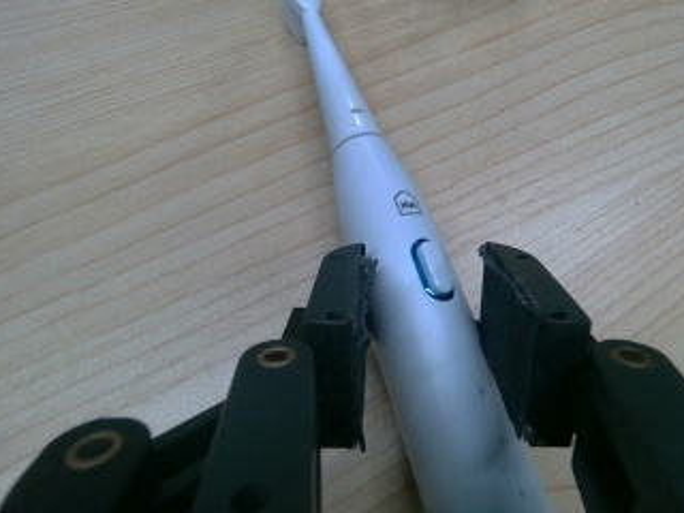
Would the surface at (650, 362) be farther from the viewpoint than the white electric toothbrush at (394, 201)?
nope
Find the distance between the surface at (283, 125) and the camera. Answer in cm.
Maybe 15.2 centimetres.
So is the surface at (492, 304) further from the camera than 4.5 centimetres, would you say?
yep
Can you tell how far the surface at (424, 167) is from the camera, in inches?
Looks like 5.6 inches.
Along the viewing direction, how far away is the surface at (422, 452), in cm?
It's about 8.4 centimetres away.
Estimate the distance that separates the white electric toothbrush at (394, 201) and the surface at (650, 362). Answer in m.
I get 0.056 metres.
